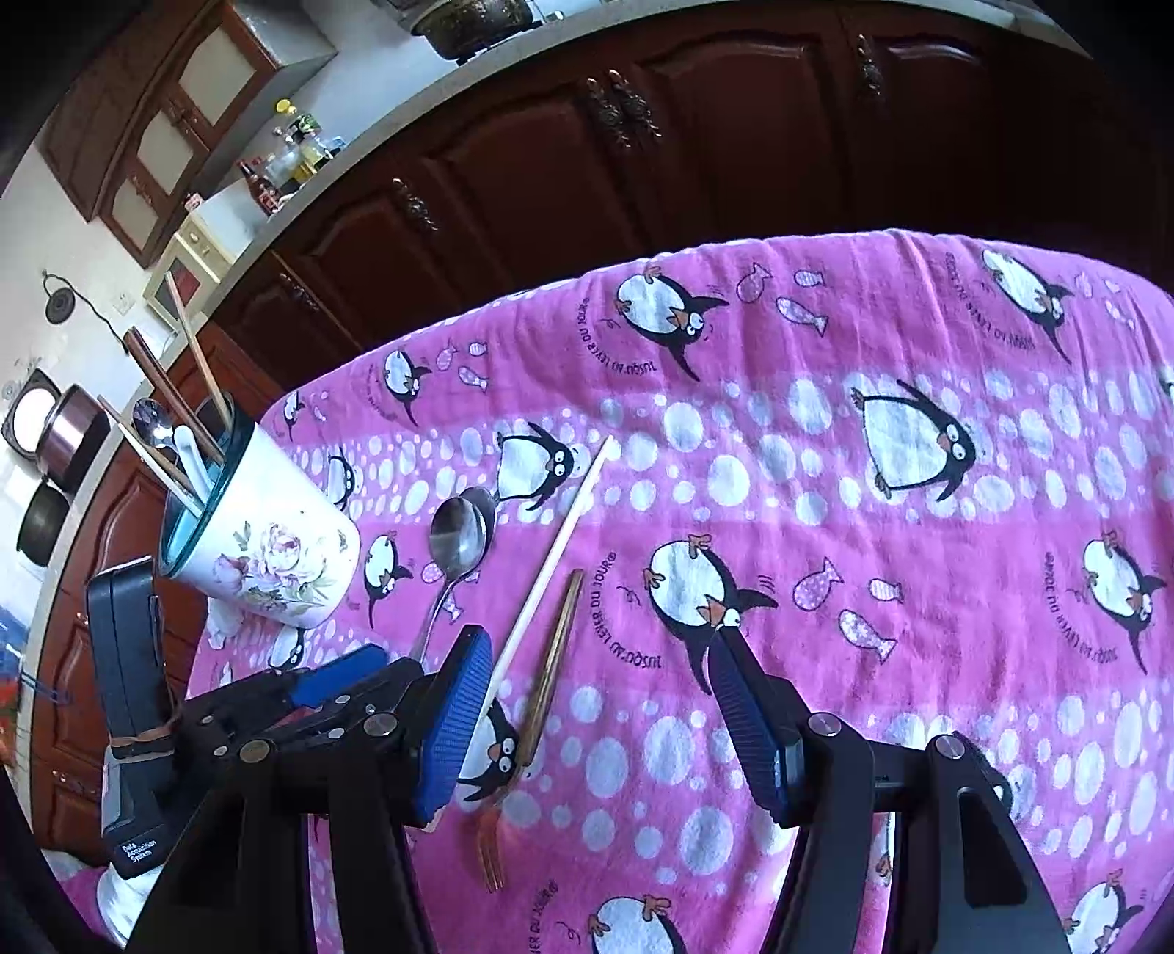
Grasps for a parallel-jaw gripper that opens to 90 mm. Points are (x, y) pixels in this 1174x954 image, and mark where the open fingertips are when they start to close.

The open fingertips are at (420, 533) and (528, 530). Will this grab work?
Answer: Yes

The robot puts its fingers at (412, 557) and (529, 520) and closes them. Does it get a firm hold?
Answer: Yes

